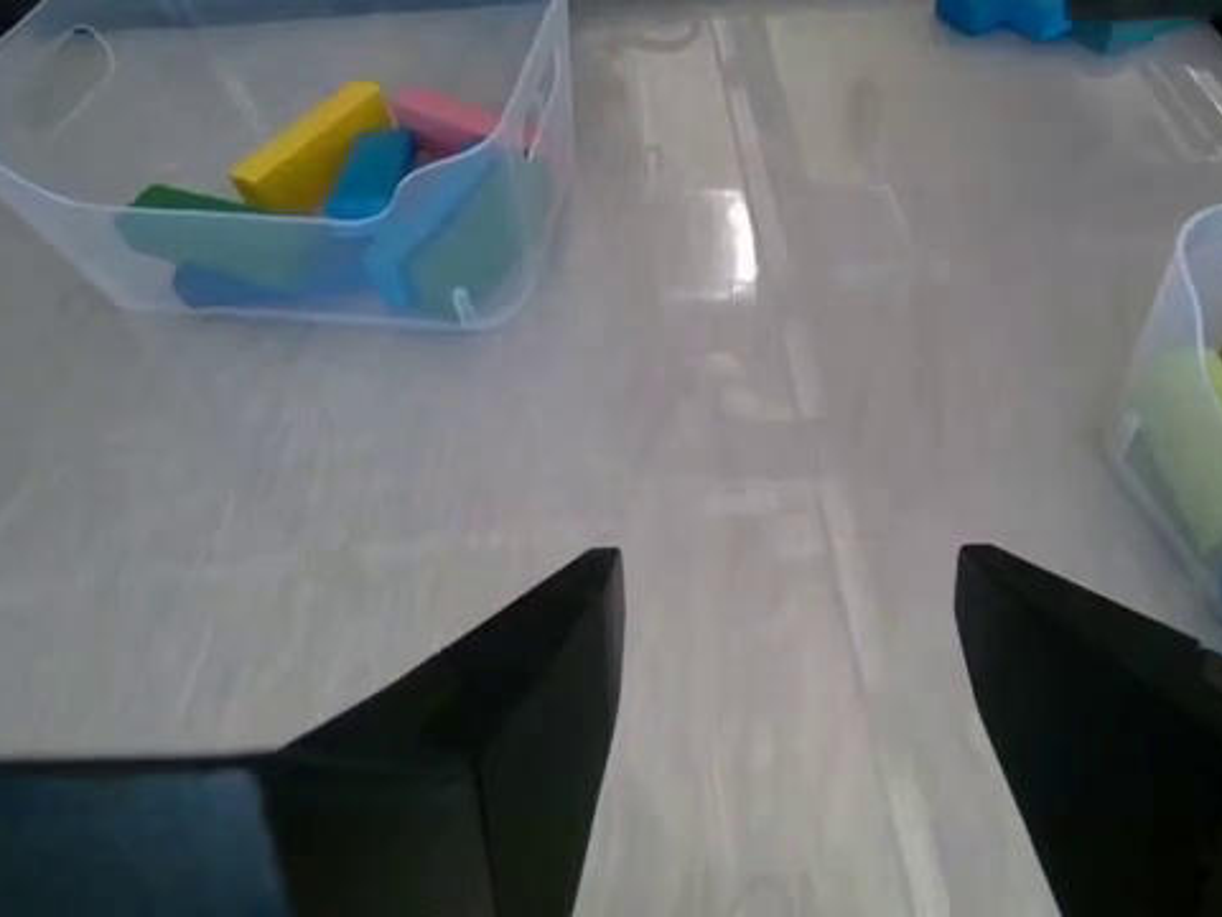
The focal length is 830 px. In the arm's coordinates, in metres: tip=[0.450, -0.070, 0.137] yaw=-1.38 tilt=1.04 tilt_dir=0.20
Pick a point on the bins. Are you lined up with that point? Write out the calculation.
Bins: pixel (464, 235)
Going straight down, the gripper lands at: (757, 861)
Gap right in the picture: about -0.097 m
Gap up in the picture: about 0.189 m
Picture right, in the arm's axes = (cos(yaw), sin(yaw)) = (cos(-1.38), sin(-1.38)) = (0.190, -0.982)
Picture up, in the arm's axes = (-sin(yaw), cos(yaw)) = (0.982, 0.190)
Move = gap right * picture right + gap up * picture up = -0.097 * (0.190, -0.982) + 0.189 * (0.982, 0.190) = (0.167, 0.131) m
Goal = tip + move = (0.450, -0.070) + (0.167, 0.131) = (0.617, 0.061) m
Distance to move = sqrt(0.167^2 + 0.131^2) = 0.212 m
Lined up (within 0.02 m)? 0.212 >= 0.02, so no
